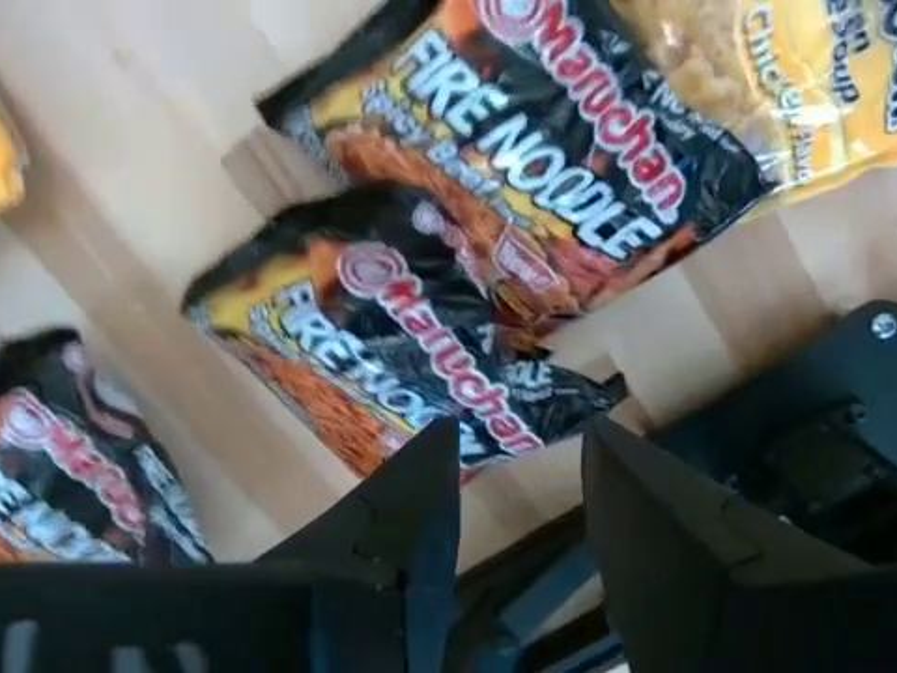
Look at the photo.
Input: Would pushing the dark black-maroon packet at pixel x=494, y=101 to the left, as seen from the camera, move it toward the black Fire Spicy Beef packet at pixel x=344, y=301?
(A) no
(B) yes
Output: (B)
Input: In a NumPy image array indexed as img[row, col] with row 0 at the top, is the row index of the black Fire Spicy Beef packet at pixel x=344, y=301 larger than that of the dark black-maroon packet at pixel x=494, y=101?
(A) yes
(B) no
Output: (A)
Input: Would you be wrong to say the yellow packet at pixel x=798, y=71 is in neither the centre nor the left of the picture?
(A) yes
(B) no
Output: (B)
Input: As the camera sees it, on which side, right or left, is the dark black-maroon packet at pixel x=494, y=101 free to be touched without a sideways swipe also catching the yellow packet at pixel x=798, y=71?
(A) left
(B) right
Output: (A)
